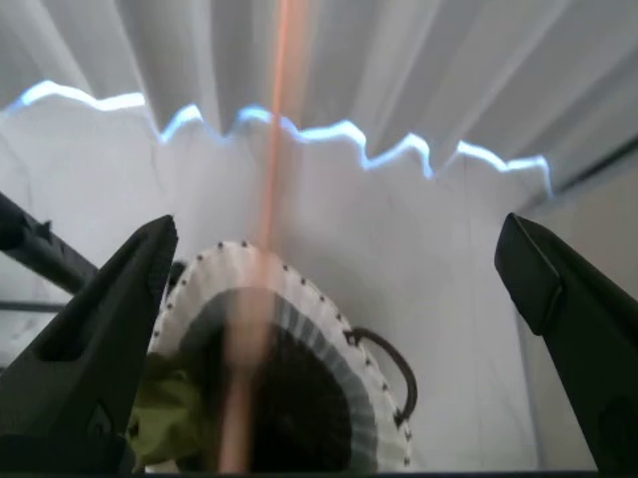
Does the spot at (390, 441) sit beyond the 0.3 m mark from the camera? Reply YES or NO. Answer: YES.
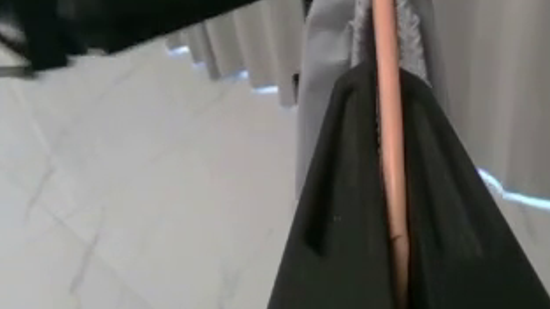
Does the spot at (79, 157) sit beyond the 4 m mark from the camera? Reply YES or NO. Answer: NO.
